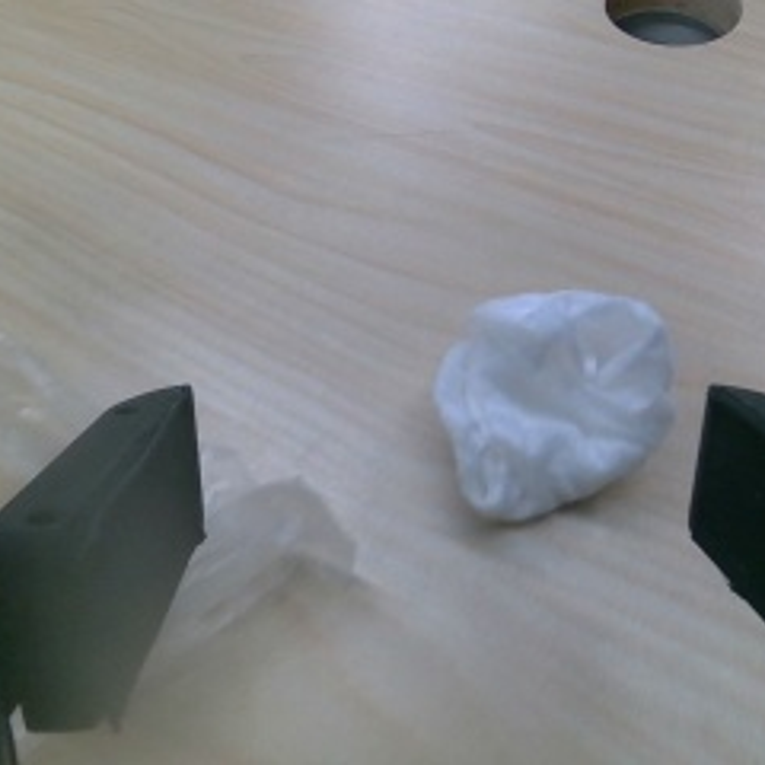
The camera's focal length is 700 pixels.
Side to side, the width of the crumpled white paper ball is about 52 mm.
